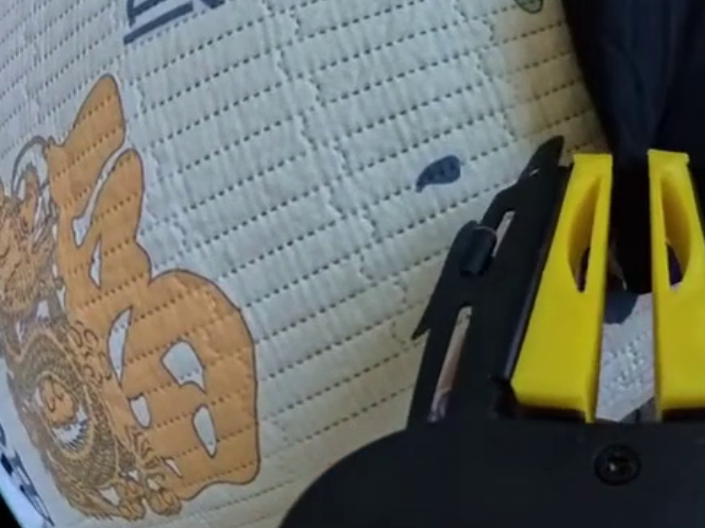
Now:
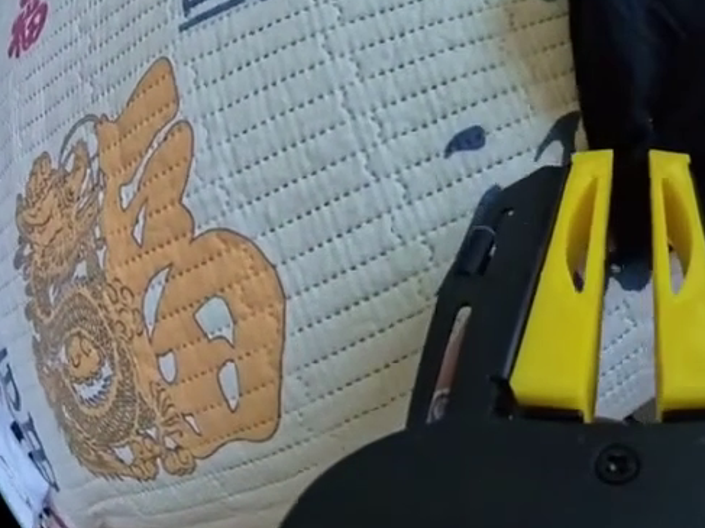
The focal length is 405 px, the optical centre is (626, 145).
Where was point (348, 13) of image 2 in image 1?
[307, 26]
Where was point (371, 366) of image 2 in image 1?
[348, 410]
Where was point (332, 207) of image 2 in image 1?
[295, 247]
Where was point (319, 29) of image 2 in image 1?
[274, 44]
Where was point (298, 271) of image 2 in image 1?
[265, 314]
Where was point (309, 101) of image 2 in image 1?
[265, 129]
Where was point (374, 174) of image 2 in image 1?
[339, 210]
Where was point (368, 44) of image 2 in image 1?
[329, 62]
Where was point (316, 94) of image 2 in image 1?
[272, 120]
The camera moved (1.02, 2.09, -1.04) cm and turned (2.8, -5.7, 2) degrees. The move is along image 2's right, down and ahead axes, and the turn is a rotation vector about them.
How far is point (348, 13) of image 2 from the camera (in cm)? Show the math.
In image 1: (307, 26)
Lens distortion: too large to triangulate
Depth by eye ~ 13.9 cm
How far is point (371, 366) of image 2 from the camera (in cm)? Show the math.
In image 1: (348, 410)
Lens distortion: too large to triangulate
Depth by eye ~ 12.3 cm
